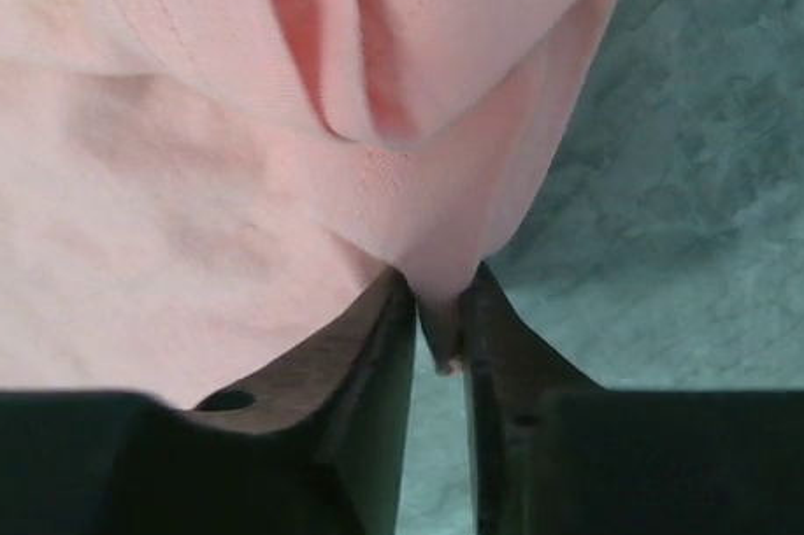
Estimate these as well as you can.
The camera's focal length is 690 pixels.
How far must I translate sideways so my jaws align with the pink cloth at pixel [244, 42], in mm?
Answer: left: 37
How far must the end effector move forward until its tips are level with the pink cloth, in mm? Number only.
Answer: 25
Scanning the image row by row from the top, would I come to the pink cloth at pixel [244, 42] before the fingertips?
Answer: yes
